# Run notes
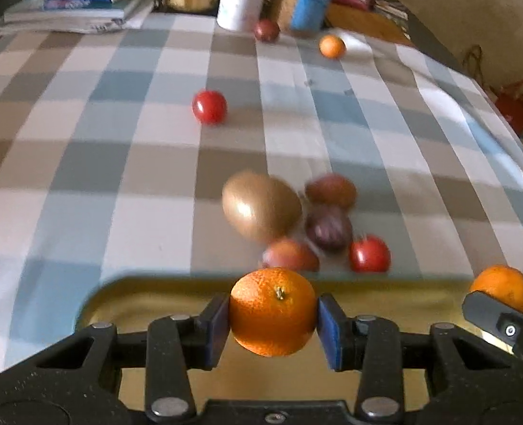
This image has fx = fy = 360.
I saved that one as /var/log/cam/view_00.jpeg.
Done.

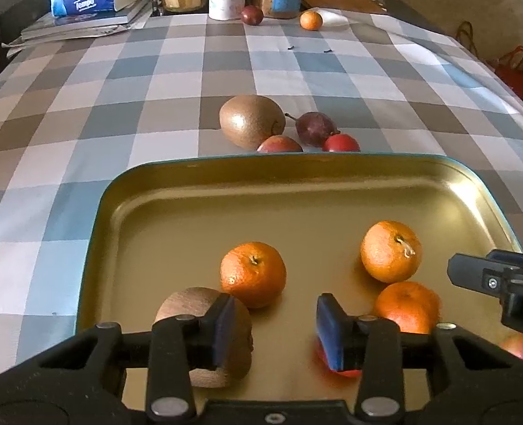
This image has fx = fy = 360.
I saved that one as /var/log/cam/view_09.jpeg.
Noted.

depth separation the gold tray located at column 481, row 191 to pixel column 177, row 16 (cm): 31.7
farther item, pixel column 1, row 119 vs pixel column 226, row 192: pixel column 1, row 119
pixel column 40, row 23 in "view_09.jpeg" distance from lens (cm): 56.0
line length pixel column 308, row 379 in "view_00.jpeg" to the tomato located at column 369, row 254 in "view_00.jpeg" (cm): 10.1
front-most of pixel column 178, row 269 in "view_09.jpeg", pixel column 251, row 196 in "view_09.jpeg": pixel column 178, row 269 in "view_09.jpeg"
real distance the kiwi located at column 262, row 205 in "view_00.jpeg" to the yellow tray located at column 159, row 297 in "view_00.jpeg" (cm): 9.3
